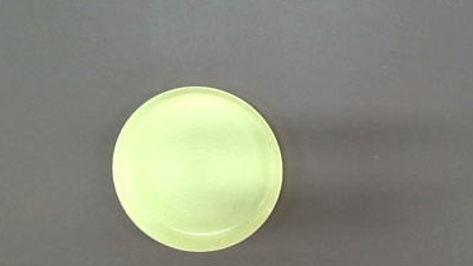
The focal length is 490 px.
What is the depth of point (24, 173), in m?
0.56
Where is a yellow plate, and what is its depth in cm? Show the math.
Pixel: (196, 154)
Edges: (112, 169), (281, 169)
Size in pixels = 281 - 112 = 169 px
Physical size ≈ 18.6 cm
Depth = focal length * physical size / size in pixels = 490 * 18.6 / 169 = 53.9 cm
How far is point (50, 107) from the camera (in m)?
0.54
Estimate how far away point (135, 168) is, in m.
0.55
